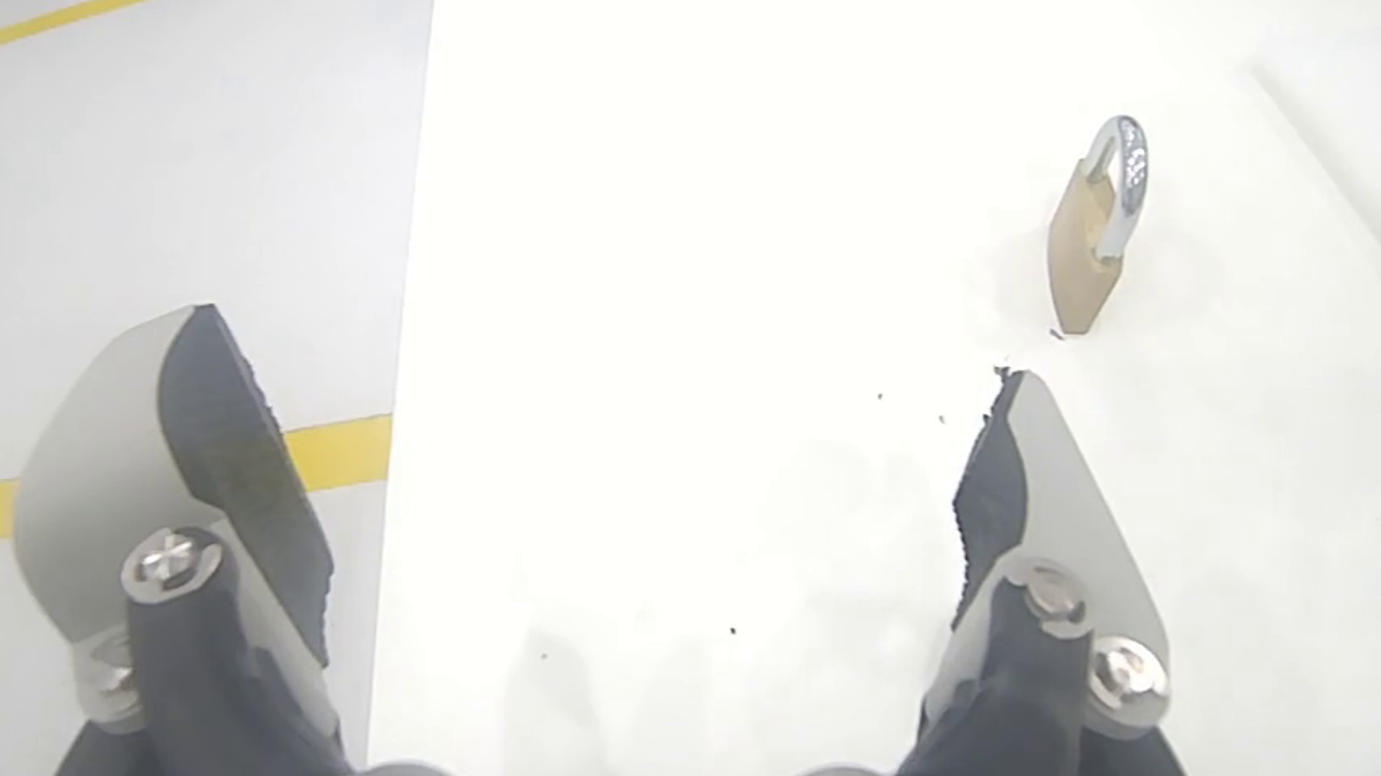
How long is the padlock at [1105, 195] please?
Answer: approximately 0.066m
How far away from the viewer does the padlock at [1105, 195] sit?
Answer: approximately 0.222m
